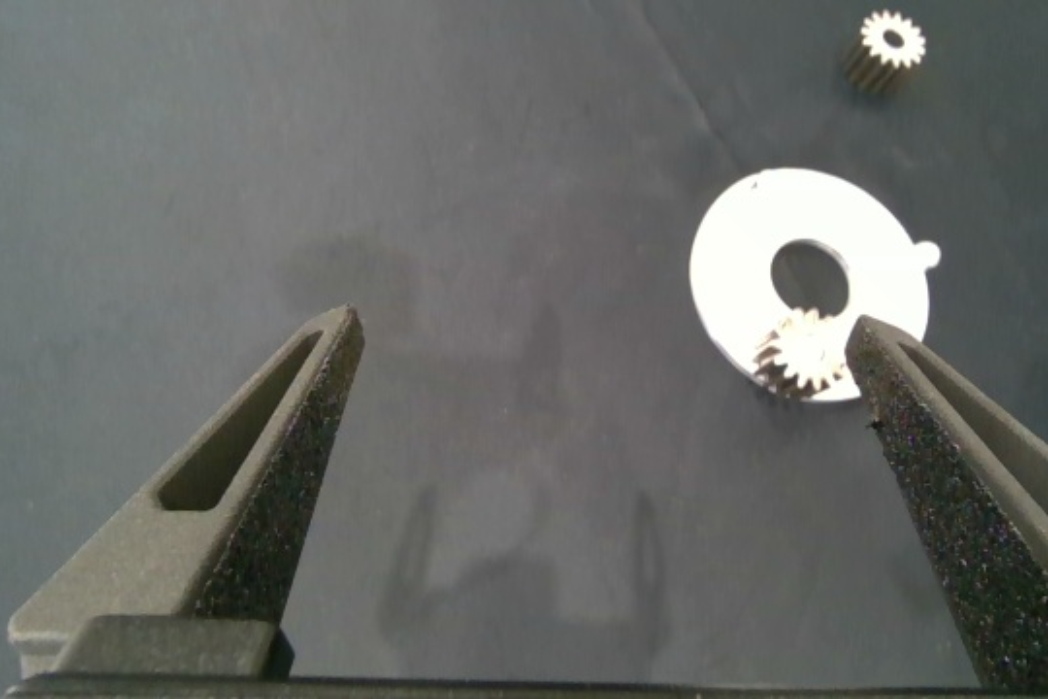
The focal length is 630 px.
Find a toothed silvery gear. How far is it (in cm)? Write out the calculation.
Pixel: (887, 51)
Opposite edges: (855, 39), (914, 69)
Size in pixels = √((914 - 855)² + (69 - 39)²) = 66 px
True size ≈ 4.0 cm
Distance = focal length × true size / size in pixels = 630 × 4.0 / 66 = 38.2 cm
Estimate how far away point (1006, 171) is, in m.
0.400
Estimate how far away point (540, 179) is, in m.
0.353
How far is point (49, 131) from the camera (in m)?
0.326
